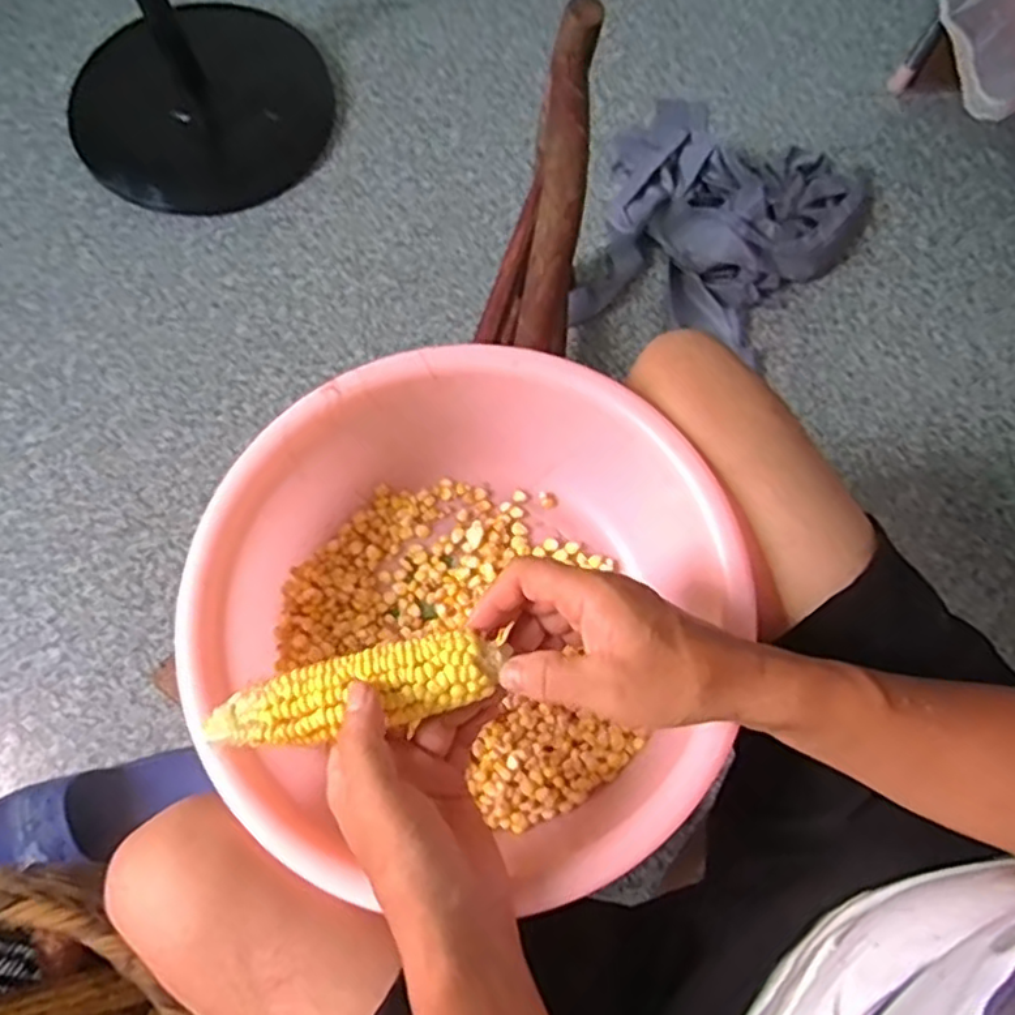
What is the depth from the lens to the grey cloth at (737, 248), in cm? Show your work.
Opposite edges: (613, 145), (867, 219)
True size across the line of sight ≈ 34.9 cm
Size in the image = √((867 − 613)² + (219 − 145)²) = 265 px
Focal length ≈ 790 px
Depth = focal length × true size ÷ size in the image = 790 × 34.9 ÷ 265 = 104.0 cm
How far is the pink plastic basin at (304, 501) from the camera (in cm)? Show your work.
Opposite edges: (174, 629), (756, 629)
True size across the line of sight ≈ 36.0 cm
Size in the image = 756 − 174 = 582 px
Depth = focal length × true size ÷ size in the image = 790 × 36.0 ÷ 582 = 48.9 cm
